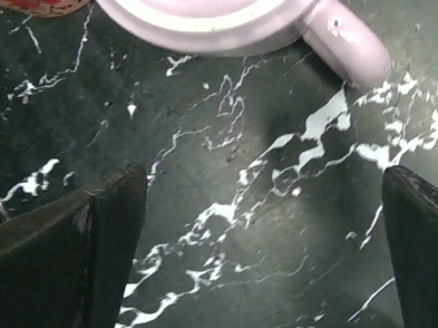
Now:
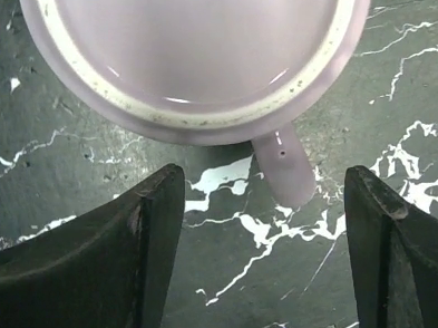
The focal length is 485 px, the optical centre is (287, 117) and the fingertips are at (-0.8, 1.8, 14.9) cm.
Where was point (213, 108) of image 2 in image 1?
out of view
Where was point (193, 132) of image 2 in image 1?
[247, 27]
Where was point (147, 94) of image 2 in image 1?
[200, 8]
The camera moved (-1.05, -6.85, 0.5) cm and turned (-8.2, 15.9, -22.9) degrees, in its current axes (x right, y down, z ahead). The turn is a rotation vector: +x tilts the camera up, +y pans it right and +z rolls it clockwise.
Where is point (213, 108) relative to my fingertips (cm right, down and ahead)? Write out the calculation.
Same point in image 1: out of view, so can't triangulate
Estimated depth ~ 14.3 cm
Right of the camera = (x - centre x) * depth / focal length = (213 - 287) * 14.3 / 485 = -2.2 cm
Down from the camera = (y - centre y) * depth / focal length = (108 - 117) * 14.3 / 485 = -0.3 cm
Offset = (right, down, depth) - fingertips = (-2.2, -0.3, 14.3) - (-0.8, 1.8, 14.9) = (-1.4, -2.1, -0.6) cm
Would the fingertips close on that exact spot? maybe
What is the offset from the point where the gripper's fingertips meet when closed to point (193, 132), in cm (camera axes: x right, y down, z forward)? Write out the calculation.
Same point in image 1: (247, 27)
Lens distortion: small
With the camera's turn undone = (247, 27) rotated by (8.2, -15.9, 22.9) degrees = (162, -91)
Shift in y = -91 - 132 = -223 px
Pixels from centre = -91 - 117 = -208 px
Depth = (focal length * move down - pixels from centre * move ahead) / shift = (485 * (-6.85) - (-208) * 0.5) / (-223) = (-3322.25 - (-104)) / (-223) = -3218.25 / (-223) = 14.4 cm
Right of the camera = (x - centre x) * depth / focal length = (193 - 287) * 14.4 / 485 = -2.8 cm
Down from the camera = (y - centre y) * depth / focal length = (132 - 117) * 14.4 / 485 = 0.4 cm
Offset = (right, down, depth) - fingertips = (-2.8, 0.4, 14.4) - (-0.8, 1.8, 14.9) = (-2.0, -1.4, -0.5) cm
Would the fingertips close on that exact spot? maybe
